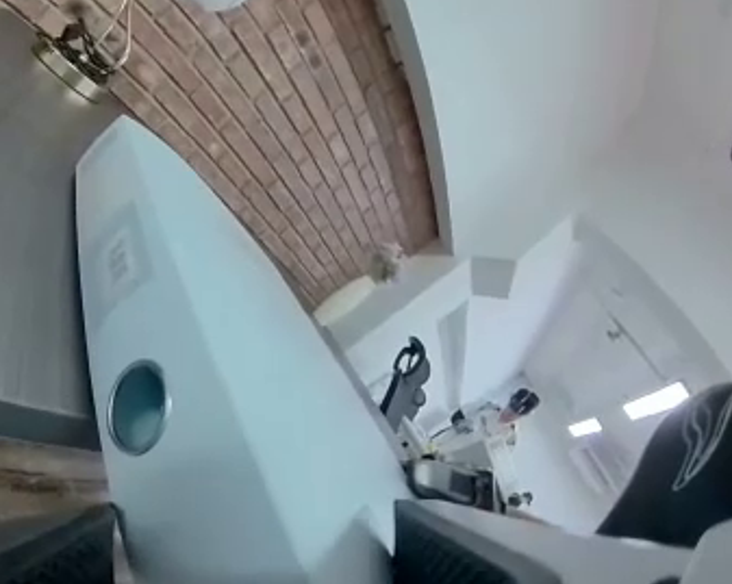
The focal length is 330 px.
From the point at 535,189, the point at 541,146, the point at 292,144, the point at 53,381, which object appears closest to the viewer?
the point at 53,381

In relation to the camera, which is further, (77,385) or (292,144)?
(292,144)

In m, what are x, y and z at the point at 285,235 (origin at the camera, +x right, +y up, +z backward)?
(-0.283, 0.211, -1.174)

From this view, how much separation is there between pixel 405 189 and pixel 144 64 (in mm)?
1030

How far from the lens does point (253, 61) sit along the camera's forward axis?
28.61 inches

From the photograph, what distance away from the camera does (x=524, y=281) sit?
1.886 m

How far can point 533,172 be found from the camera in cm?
156.9

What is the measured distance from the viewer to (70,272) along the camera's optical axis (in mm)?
124

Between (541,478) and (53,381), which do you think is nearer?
(53,381)

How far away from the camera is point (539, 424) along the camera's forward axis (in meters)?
5.921

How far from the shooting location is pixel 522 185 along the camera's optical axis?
1.584 meters

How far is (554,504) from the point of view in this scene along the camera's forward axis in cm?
514.5

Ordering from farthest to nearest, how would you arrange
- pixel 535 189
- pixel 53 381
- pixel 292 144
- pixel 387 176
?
pixel 535 189 > pixel 387 176 > pixel 292 144 > pixel 53 381

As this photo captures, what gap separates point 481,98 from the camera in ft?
3.545

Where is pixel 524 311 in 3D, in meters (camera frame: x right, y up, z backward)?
(1.554, -0.158, -3.262)

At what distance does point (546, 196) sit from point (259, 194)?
1461 mm

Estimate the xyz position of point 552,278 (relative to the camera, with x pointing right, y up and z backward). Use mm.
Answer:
(1747, 154, -3092)

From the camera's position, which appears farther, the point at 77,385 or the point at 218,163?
the point at 218,163

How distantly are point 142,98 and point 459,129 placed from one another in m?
0.960

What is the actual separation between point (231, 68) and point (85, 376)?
873 mm

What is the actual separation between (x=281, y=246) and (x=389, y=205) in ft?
1.606

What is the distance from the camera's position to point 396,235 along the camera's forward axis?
155.8cm

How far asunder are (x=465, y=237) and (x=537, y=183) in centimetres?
48.4
